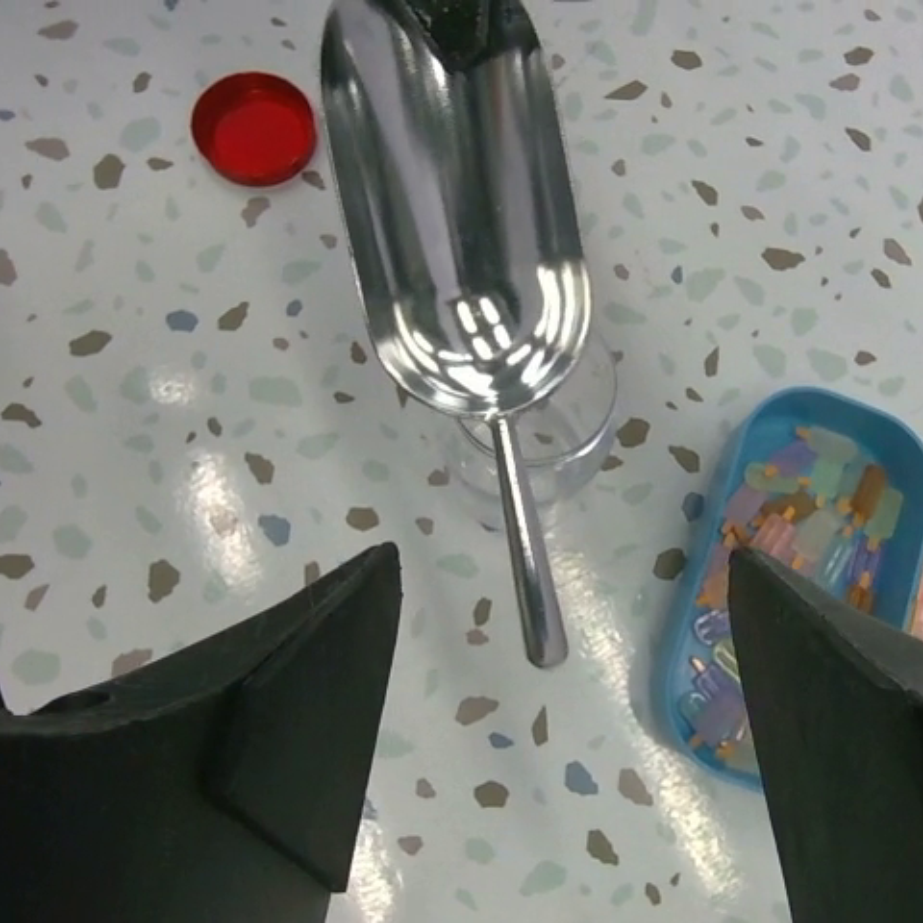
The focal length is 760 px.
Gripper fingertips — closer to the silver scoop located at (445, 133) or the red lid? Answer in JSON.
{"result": "silver scoop"}
